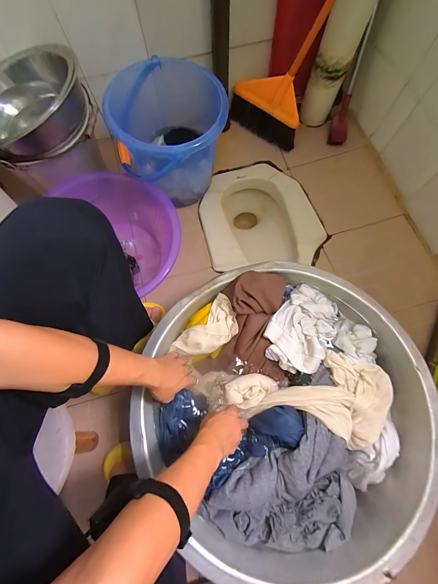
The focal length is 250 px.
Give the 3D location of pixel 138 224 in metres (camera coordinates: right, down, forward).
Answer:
(-0.268, -0.224, 0.833)

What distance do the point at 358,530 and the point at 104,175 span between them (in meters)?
1.057

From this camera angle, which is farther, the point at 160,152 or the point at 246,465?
the point at 160,152

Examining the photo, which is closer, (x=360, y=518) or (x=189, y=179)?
(x=360, y=518)

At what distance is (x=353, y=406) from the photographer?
0.546m

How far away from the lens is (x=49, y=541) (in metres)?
0.332

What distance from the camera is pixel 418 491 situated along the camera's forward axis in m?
0.477

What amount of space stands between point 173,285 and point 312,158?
684 mm

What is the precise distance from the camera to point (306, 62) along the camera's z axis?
0.745 metres

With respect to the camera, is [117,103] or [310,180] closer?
[117,103]

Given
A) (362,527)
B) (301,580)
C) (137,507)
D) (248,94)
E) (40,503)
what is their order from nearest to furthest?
(137,507) → (40,503) → (301,580) → (362,527) → (248,94)

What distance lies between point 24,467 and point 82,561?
0.642ft

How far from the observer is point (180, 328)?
23.91 inches

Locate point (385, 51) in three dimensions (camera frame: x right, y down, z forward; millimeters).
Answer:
(478, -691, 730)

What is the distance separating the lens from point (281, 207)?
38.44 inches

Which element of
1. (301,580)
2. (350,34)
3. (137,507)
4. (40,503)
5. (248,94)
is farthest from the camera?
(248,94)

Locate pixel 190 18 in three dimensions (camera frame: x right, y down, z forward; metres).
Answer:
(-0.076, -0.726, 0.671)

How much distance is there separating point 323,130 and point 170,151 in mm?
665

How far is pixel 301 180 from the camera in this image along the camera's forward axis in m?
0.910

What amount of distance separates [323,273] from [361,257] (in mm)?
226

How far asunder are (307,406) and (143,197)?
724mm

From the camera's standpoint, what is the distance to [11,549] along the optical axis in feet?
1.025

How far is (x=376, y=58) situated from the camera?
76.5cm
